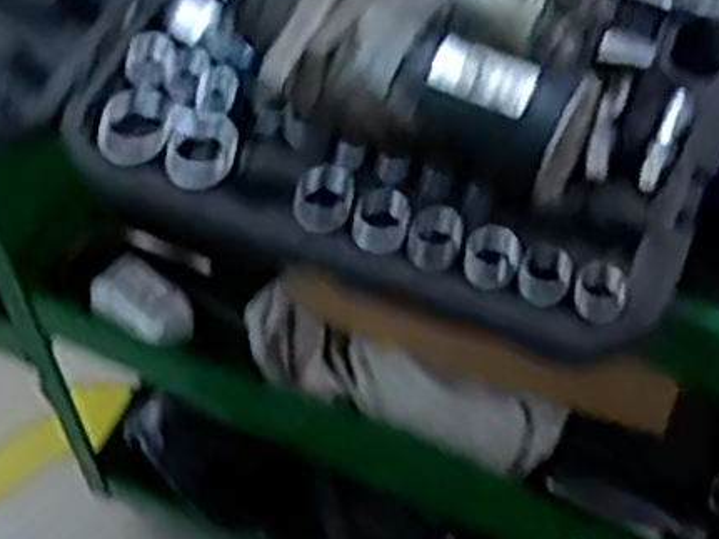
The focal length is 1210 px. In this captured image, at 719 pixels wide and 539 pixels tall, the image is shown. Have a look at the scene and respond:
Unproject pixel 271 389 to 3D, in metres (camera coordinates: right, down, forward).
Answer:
(-0.074, 0.100, 1.014)

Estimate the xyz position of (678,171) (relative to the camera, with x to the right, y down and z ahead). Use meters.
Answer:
(0.170, -0.053, 0.665)

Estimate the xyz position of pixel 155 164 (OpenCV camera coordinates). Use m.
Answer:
(-0.114, -0.059, 0.670)

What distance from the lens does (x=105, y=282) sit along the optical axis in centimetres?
103.3

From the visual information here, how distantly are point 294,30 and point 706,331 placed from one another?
0.273 meters

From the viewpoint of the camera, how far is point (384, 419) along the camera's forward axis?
3.266 ft

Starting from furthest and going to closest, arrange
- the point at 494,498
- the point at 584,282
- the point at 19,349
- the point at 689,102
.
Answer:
1. the point at 19,349
2. the point at 494,498
3. the point at 689,102
4. the point at 584,282

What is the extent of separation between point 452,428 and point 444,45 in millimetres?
453

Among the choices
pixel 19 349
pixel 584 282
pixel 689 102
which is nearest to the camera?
pixel 584 282

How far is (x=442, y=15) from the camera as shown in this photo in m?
0.631

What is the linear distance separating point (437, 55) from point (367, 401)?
45.7cm

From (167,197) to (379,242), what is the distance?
0.125m

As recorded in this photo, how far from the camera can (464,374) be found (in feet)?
3.290

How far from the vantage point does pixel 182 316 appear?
103.5 centimetres

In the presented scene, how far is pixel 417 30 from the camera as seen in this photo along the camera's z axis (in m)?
0.617

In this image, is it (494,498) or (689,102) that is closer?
(689,102)

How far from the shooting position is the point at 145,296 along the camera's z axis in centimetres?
103.4

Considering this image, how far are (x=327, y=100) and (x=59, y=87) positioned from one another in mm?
173

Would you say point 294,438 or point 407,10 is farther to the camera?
point 294,438

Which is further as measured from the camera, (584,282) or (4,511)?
(4,511)

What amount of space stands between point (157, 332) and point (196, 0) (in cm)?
38.2

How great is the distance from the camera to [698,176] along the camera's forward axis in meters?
0.663

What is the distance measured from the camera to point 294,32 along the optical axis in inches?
24.21
